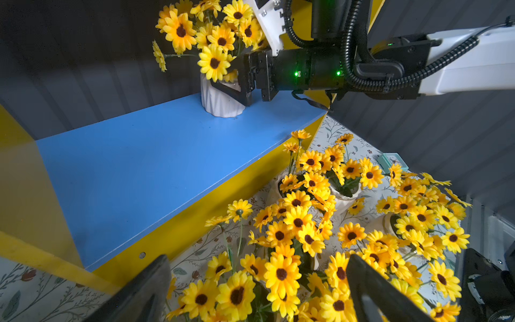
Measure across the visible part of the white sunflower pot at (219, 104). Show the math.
Actual size ≈ 7.9 cm
Edges: (200, 89), (235, 116)
Apparent size = √((235 − 200)² + (116 − 89)²) = 44 px
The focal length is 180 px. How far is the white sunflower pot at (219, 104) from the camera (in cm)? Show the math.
Depth = focal length × actual size / apparent size = 180 × 7.9 / 44 = 32.3 cm
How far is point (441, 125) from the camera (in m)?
0.534
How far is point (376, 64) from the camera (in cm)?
21.6
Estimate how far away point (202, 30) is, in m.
0.242
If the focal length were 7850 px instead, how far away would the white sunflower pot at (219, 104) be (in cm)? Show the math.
Depth = focal length × actual size / apparent size = 7850 × 7.9 / 44 = 1409.4 cm
